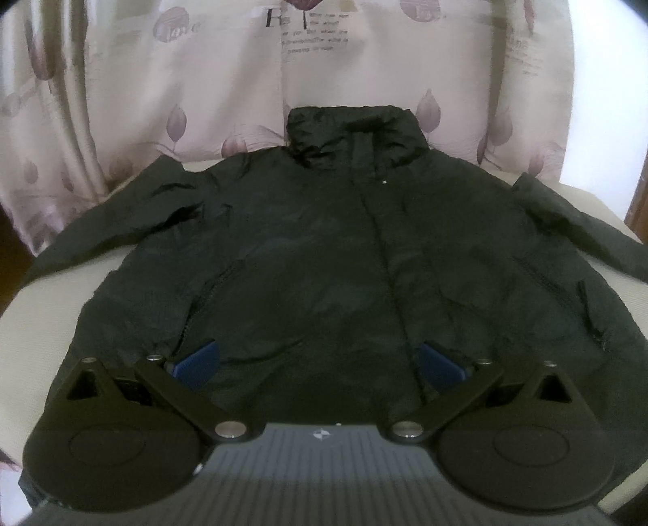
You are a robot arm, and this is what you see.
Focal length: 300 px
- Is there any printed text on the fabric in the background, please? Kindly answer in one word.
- Yes
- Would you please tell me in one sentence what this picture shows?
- A dark jacket with a high collar lies spread out on a pale surface in front of a leaf-patterned curtain, with a gripper's two jaws reaching in from the bottom.
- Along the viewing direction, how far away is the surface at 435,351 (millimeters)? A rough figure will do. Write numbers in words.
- one hundred twelve millimetres
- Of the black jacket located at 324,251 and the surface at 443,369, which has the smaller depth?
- the surface at 443,369
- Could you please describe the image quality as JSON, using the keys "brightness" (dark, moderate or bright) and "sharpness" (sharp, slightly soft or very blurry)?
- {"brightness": "moderate", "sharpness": "slightly soft"}
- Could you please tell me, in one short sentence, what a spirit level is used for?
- A spirit level is used to check whether a surface is perfectly horizontal or vertical.
